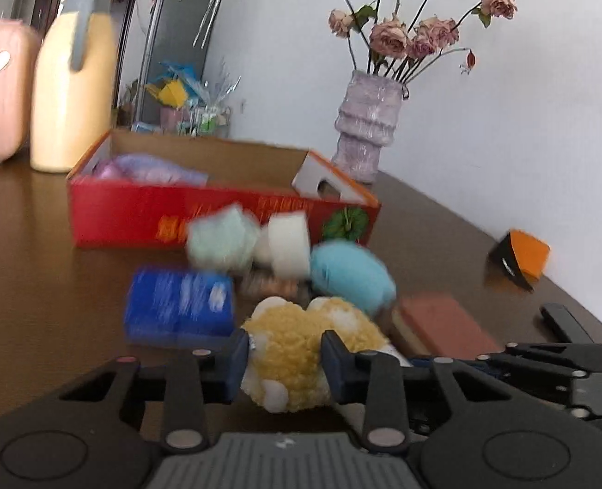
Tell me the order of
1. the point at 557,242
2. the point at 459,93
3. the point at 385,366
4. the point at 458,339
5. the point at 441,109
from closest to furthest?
the point at 385,366, the point at 458,339, the point at 557,242, the point at 459,93, the point at 441,109

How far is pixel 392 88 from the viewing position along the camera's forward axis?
0.663m

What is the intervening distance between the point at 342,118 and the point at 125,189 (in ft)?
1.855

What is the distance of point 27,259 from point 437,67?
93.9cm

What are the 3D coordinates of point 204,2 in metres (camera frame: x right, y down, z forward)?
(-0.820, -2.137, 2.408)

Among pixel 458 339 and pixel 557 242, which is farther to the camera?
pixel 557 242

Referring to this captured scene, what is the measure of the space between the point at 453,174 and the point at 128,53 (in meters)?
4.504

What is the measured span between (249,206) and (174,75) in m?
2.622

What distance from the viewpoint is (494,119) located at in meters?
0.655

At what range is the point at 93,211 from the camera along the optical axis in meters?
0.273

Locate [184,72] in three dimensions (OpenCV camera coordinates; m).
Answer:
(-0.876, -1.321, 2.307)

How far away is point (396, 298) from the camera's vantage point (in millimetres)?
353

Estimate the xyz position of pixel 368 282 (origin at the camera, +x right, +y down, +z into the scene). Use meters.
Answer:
(0.061, 0.034, 0.307)

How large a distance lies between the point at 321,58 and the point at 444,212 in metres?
0.910

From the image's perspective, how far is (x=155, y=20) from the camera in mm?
2329

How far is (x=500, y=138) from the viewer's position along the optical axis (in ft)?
2.132

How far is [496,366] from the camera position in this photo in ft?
0.557

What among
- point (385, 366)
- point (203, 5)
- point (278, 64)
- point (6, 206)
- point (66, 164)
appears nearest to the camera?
point (385, 366)

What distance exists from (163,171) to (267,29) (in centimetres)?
172.3

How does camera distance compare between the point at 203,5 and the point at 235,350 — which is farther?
the point at 203,5

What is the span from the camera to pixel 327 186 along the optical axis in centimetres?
49.9

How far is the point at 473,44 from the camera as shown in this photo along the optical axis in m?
0.664

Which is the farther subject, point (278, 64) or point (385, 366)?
point (278, 64)
